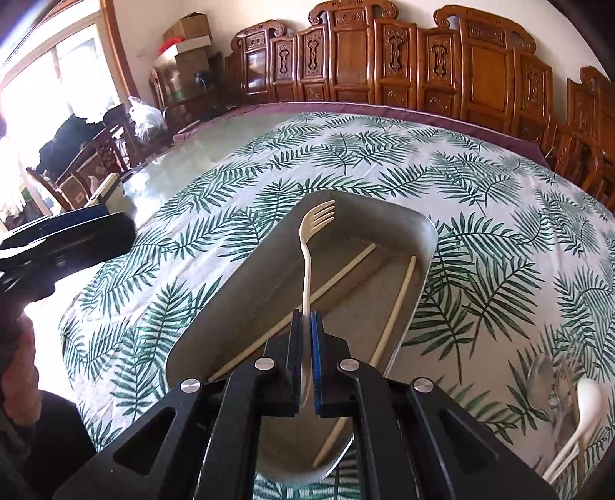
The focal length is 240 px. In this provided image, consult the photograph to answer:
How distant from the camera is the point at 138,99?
1.219 meters

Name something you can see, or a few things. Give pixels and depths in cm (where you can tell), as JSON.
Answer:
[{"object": "metal spoon", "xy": [538, 377]}, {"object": "cream plastic fork", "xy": [308, 250]}, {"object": "grey oblong tray", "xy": [431, 231], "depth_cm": 16.5}]

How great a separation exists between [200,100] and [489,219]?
6.007ft

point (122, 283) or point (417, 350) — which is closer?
point (417, 350)

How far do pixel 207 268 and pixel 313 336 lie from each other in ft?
0.620

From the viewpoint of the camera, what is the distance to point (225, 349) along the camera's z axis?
0.170 meters

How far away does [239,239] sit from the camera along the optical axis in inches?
10.66

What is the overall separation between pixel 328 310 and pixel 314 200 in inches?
3.89

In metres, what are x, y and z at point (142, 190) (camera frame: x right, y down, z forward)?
(-0.404, -0.172, 0.464)

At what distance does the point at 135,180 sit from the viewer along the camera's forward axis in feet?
1.778

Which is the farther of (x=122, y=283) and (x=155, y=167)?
(x=155, y=167)

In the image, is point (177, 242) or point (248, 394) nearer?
point (248, 394)

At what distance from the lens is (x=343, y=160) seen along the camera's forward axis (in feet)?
1.174

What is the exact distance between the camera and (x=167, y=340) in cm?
19.6

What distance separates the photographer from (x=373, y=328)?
6.89 inches

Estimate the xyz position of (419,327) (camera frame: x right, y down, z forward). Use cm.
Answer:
(9.1, 5.4, 16.9)

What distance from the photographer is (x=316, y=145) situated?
0.417 meters

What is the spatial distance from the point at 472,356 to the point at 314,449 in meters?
0.137
